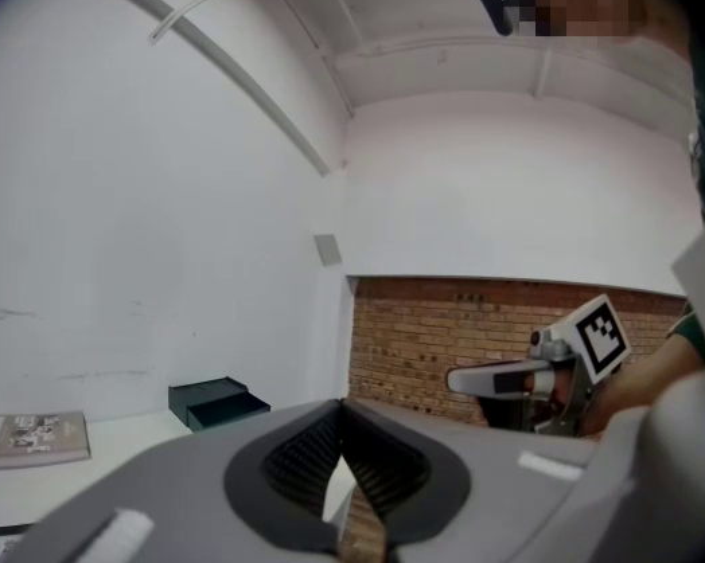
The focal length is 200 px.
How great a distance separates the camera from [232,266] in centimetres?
72.6

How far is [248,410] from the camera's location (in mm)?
582

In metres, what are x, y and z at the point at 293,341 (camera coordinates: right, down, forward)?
(-0.330, 0.342, 1.083)

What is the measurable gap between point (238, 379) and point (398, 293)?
3.605 ft

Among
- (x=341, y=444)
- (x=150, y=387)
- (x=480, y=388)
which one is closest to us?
(x=341, y=444)

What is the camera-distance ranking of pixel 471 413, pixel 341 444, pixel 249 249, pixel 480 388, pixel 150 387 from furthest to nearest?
1. pixel 471 413
2. pixel 249 249
3. pixel 150 387
4. pixel 480 388
5. pixel 341 444

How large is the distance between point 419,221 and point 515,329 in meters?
0.908

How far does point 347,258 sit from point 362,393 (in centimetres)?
95.2

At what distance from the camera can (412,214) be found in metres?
1.283

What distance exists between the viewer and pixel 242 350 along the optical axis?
75.2 centimetres

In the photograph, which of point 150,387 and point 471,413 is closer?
point 150,387

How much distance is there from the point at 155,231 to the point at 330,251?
988 mm

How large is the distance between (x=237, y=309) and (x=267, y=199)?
0.545 m

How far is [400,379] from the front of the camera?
125.5 centimetres

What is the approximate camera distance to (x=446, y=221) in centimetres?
120.1

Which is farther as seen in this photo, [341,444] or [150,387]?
[150,387]

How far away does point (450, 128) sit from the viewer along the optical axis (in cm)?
133.2

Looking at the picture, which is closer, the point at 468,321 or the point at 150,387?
the point at 150,387

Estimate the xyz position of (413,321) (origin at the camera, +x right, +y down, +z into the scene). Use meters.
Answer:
(0.410, 0.263, 1.316)

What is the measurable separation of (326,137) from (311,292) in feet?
3.677

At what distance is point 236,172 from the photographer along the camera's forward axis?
730 millimetres

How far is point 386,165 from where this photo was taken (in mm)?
1432

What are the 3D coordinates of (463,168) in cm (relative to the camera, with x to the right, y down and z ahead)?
(75.4, -77.0, 123.0)
